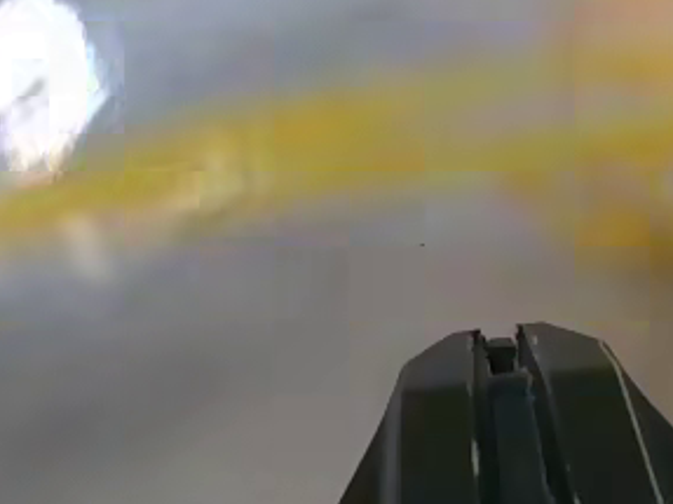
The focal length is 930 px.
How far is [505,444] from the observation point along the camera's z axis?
0.229 feet

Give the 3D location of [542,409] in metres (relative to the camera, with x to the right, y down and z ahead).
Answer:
(0.016, 0.012, 0.072)

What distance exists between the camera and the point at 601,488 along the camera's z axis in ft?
0.21

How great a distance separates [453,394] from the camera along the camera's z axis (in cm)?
7.4

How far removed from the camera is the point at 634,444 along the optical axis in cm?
6.7

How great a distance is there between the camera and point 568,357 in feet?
0.25

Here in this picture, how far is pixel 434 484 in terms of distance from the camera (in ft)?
0.22

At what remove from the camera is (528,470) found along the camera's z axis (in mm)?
67

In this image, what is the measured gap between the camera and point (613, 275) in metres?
0.14

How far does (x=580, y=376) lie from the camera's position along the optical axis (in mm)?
74
